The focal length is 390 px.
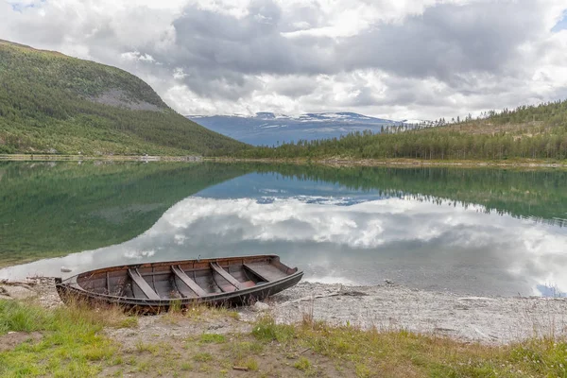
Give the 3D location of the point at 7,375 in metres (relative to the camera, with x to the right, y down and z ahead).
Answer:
(-5.72, 3.86, 8.16)

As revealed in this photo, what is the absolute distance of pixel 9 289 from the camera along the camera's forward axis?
17281 millimetres

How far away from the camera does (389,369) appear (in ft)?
30.1

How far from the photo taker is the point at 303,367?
9.42m

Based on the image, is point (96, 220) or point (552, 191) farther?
point (552, 191)

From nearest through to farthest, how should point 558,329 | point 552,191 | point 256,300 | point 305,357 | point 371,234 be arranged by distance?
1. point 305,357
2. point 558,329
3. point 256,300
4. point 371,234
5. point 552,191

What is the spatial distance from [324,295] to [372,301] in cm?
247

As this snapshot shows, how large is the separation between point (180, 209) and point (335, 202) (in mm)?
23771

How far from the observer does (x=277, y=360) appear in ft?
32.3

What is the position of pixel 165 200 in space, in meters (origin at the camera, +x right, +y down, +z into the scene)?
(-17.39, 1.75, 58.25)

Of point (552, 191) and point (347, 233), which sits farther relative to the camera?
point (552, 191)

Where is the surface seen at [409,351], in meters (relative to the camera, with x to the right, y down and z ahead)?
(3.29, 4.22, 10.27)

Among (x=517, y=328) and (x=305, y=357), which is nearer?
(x=305, y=357)

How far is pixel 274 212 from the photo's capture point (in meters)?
50.6

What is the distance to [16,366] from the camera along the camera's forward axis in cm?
866

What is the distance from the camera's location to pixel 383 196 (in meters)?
69.4

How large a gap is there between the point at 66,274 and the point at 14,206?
102ft

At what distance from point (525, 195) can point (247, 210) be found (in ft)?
164

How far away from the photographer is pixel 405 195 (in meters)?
70.1

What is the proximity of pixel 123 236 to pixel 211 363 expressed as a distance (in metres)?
28.0

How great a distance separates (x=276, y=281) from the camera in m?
17.7

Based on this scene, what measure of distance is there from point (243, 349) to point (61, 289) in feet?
25.8

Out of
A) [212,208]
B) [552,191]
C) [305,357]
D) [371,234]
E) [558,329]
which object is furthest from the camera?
[552,191]
